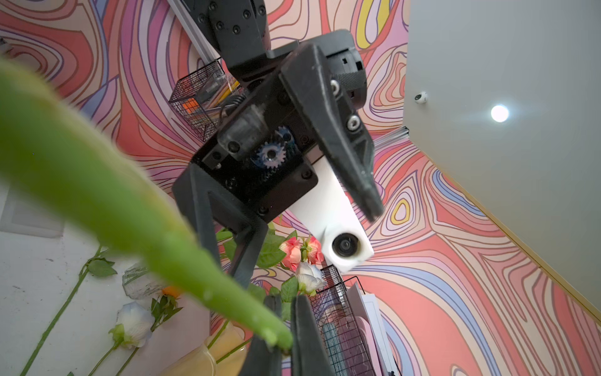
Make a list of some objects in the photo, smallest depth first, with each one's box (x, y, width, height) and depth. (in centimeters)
- white rose: [109, 302, 46, 46], 42.6 cm
- white rose: [295, 262, 31, 33], 46.1 cm
- clear glass: [122, 263, 44, 37], 48.7 cm
- pink rose: [279, 238, 23, 33], 49.3 cm

